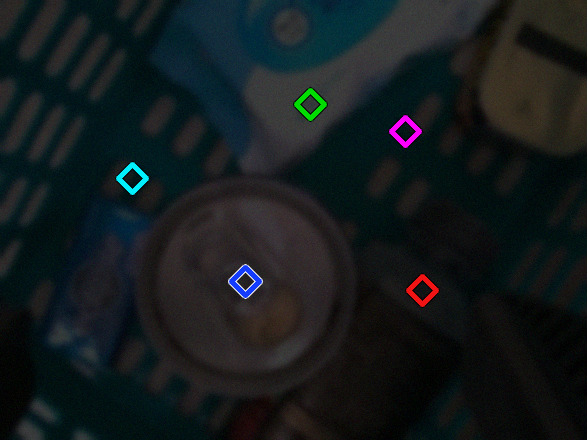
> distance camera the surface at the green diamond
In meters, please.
Roughly 0.247 metres
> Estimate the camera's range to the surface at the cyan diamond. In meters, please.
Roughly 0.292 metres
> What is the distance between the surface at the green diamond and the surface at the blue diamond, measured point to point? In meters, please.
Roughly 0.118 metres
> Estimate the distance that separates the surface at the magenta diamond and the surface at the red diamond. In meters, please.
Roughly 0.091 metres
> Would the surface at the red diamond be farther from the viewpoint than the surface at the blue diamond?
Yes
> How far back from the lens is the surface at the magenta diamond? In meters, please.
Roughly 0.299 metres
